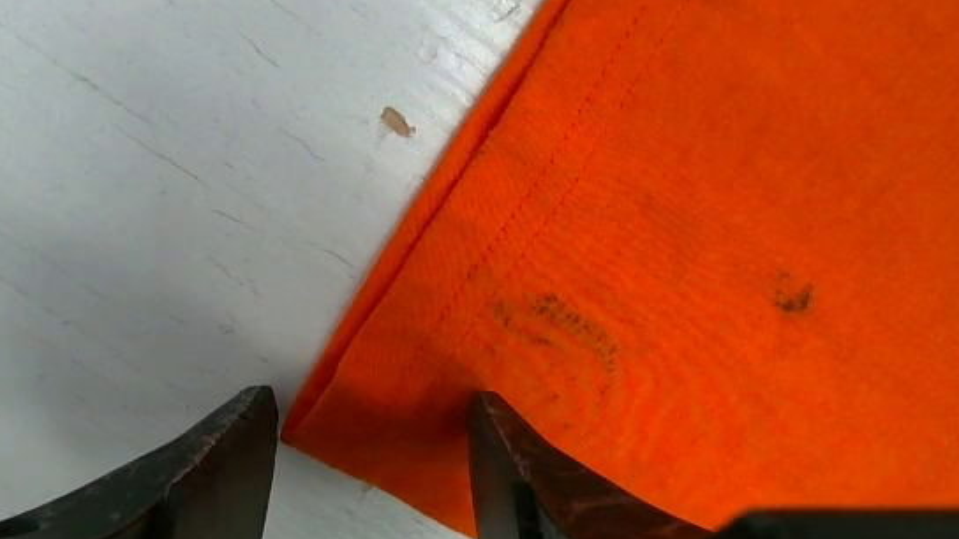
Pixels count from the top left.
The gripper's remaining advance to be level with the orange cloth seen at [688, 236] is 1 inch.
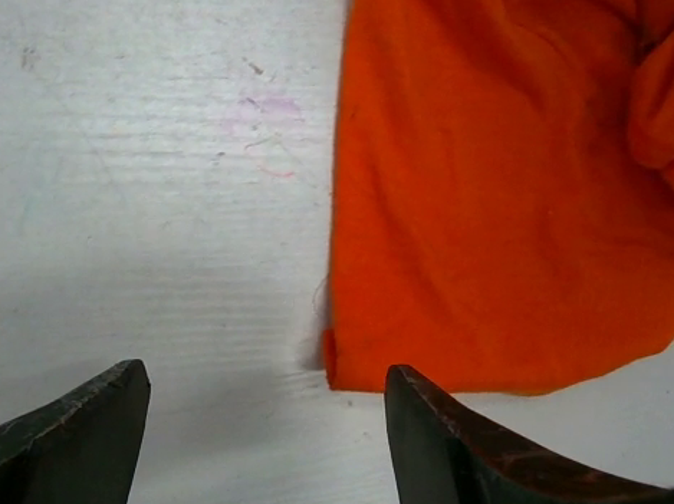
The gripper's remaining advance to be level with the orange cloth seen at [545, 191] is 3 inches.
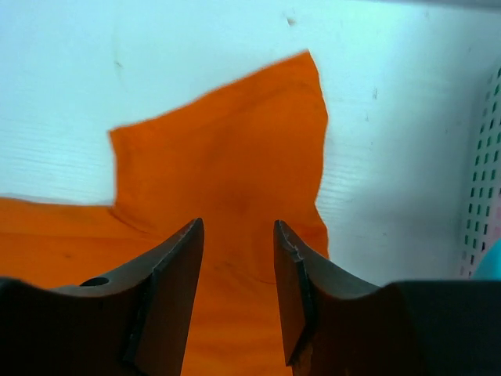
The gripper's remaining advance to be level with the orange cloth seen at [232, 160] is 3 inches.
